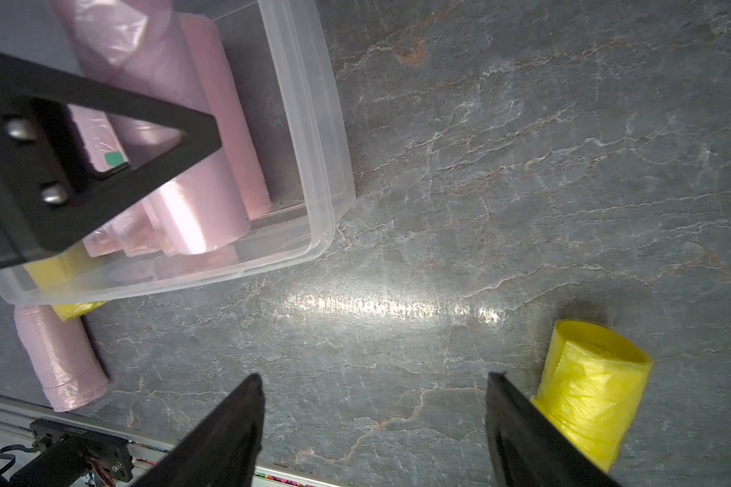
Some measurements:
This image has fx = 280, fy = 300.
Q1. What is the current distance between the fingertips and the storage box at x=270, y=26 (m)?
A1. 0.146 m

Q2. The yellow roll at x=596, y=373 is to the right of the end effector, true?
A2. yes

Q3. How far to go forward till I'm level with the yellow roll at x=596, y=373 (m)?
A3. 0.055 m

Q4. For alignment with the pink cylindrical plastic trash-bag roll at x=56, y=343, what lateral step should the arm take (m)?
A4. 0.377 m left

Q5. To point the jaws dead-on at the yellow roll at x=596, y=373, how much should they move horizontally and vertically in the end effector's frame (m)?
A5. 0.137 m right; 0.059 m down

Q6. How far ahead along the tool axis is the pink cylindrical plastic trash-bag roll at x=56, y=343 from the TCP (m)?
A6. 0.175 m

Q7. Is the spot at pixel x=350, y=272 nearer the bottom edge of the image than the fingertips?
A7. no

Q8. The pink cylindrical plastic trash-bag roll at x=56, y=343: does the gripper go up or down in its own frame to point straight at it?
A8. down

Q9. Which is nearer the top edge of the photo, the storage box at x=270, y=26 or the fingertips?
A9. the storage box at x=270, y=26

